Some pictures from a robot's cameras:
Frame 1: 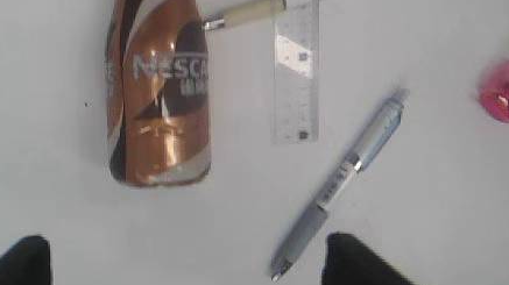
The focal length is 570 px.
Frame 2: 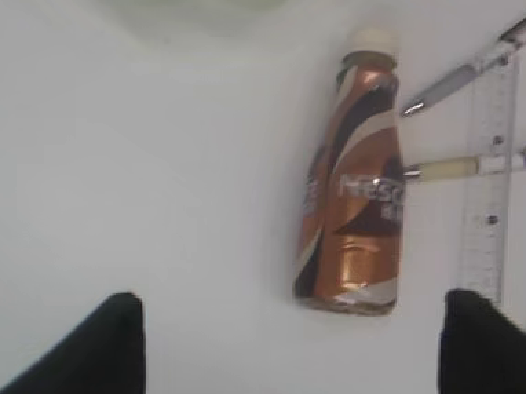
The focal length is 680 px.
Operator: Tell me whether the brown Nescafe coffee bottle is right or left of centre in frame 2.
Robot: right
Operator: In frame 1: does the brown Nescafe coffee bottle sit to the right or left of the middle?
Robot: left
